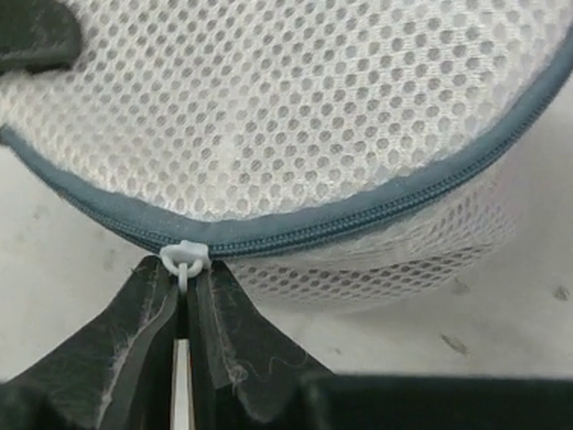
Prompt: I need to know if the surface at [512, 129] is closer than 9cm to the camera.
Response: No

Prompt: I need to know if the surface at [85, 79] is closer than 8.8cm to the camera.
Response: No

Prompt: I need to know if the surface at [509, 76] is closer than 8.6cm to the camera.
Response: No

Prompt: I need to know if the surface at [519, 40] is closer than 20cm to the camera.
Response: Yes

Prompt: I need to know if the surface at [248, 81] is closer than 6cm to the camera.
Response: No

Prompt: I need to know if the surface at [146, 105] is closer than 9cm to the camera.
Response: No

